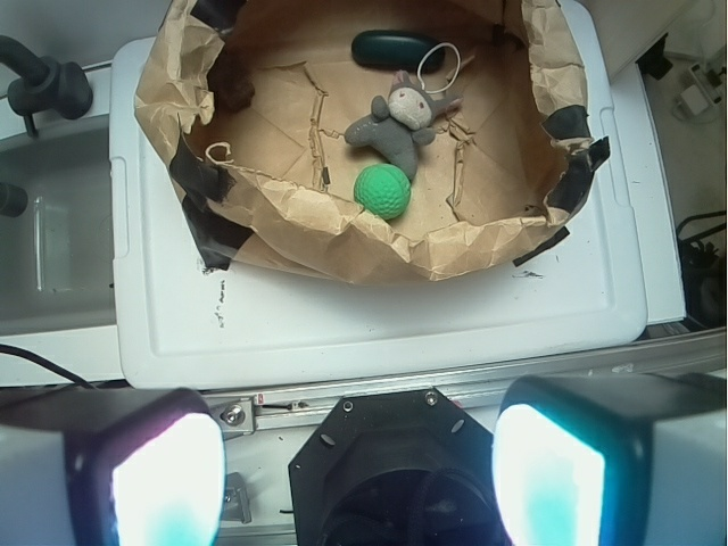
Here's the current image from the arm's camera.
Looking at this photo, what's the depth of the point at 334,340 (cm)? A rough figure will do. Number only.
28

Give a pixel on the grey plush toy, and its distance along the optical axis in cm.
397,123, 26 cm

